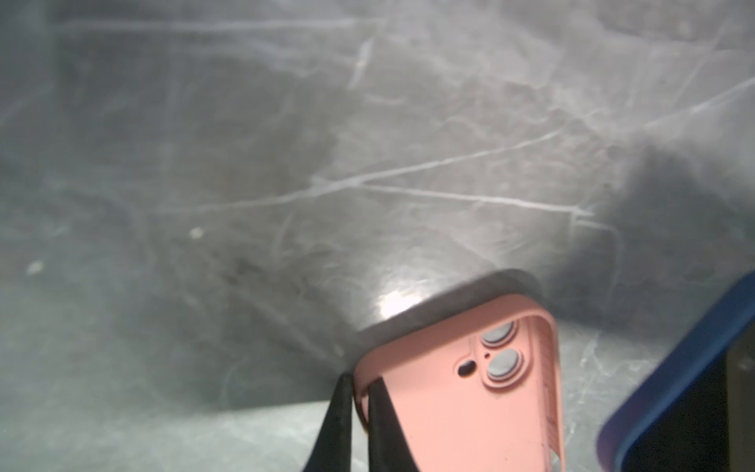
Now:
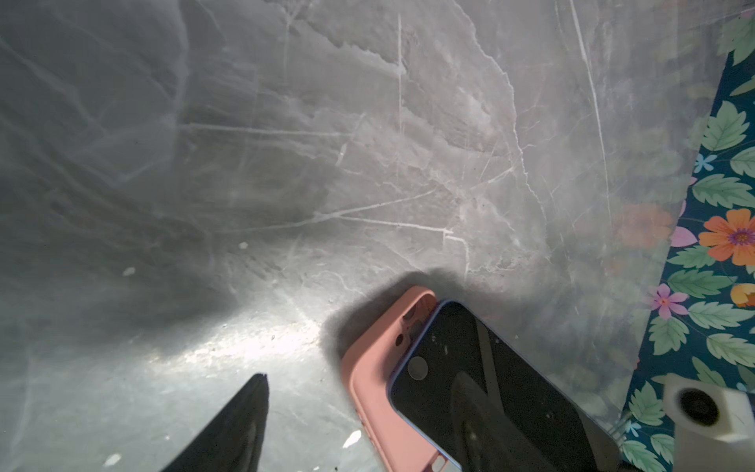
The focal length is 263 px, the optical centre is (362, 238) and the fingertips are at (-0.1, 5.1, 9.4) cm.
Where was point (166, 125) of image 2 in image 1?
[33, 27]
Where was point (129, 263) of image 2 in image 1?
[33, 256]
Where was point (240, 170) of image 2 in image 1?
[171, 105]
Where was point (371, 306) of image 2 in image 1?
[419, 331]
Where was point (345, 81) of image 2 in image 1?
out of view
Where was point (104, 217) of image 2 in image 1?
out of view
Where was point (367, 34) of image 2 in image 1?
out of view
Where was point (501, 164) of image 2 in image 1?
[734, 68]
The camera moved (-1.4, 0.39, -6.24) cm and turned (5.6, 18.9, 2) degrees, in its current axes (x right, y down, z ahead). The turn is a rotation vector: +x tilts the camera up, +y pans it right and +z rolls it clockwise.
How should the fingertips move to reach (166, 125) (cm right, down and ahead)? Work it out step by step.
In image 1: (33, 27)
Lens distortion: small
Without the rotation = (33, 27) rotated by (-5.6, -18.9, -2) degrees = (-307, -54)
Shift in x = -307 − 166 = -473 px
Pixels from centre = -307 − 362 = -669 px
Depth = (focal length × move right − pixels from centre × move ahead) ÷ shift = (263 × (-1.4) − (-669) × (-6.24)) ÷ (-473) = (-368.2 − 4174.56) ÷ (-473) = -4542.76 ÷ (-473) = 9.6 cm
Right of the camera ≈ -7.1 cm
Down from the camera ≈ -3.9 cm
Offset = (right, down, depth) − fingertips = (-7.1, -3.9, 9.6) − (-0.1, 5.1, 9.4) = (-7.0, -9.0, 0.2) cm
Between the fingers? no
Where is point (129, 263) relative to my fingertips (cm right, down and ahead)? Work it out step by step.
In image 1: (33, 256)
Lens distortion: small
Without the rotation = (33, 256) rotated by (-5.6, -18.9, -2) degrees = (-385, 334)
Shift in x = -385 − 129 = -514 px
Pixels from centre = -385 − 362 = -747 px
Depth = (focal length × move right − pixels from centre × move ahead) ÷ shift = (263 × (-1.4) − (-747) × (-6.24)) ÷ (-514) = (-368.2 − 4661.28) ÷ (-514) = -5029.48 ÷ (-514) = 9.8 cm
Right of the camera = (x − centre x) × depth ÷ focal length = (129 − 362) × 9.8 ÷ 263 = -8.7 cm
Down from the camera = (y − centre y) × depth ÷ focal length = (263 − 238) × 9.8 ÷ 263 = 0.9 cm
Offset = (right, down, depth) − fingertips = (-8.7, 0.9, 9.8) − (-0.1, 5.1, 9.4) = (-8.6, -4.2, 0.4) cm
Between the fingers? no
